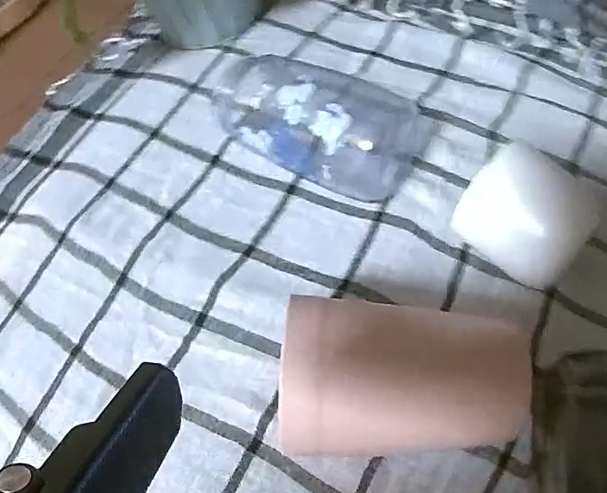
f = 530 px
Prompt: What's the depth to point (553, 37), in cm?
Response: 38.4 cm

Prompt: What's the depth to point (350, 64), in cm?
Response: 40.6 cm

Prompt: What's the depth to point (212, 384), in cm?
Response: 27.4 cm

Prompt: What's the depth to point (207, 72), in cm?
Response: 41.6 cm

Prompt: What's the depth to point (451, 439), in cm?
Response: 21.0 cm

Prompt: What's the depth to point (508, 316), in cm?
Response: 27.8 cm

